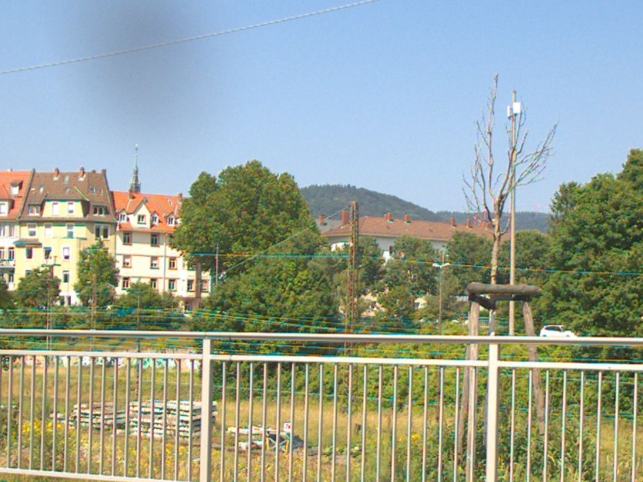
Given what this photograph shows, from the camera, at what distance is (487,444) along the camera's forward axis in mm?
10867

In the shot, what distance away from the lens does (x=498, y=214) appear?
35.4 ft

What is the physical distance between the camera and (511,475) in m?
9.91

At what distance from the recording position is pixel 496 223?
1089 cm

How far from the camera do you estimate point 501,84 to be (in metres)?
11.0

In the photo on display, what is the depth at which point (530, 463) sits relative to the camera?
10.6m

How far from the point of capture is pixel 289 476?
1113 centimetres

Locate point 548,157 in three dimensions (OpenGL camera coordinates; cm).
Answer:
(200, 70, -1090)

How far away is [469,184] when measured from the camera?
1071 centimetres

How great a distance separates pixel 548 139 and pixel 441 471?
2.97 metres

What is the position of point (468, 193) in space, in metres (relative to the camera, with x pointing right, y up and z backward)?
(1.29, 0.40, -10.89)

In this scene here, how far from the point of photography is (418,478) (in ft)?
34.4

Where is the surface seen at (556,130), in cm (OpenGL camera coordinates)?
(205, 92, -1083)
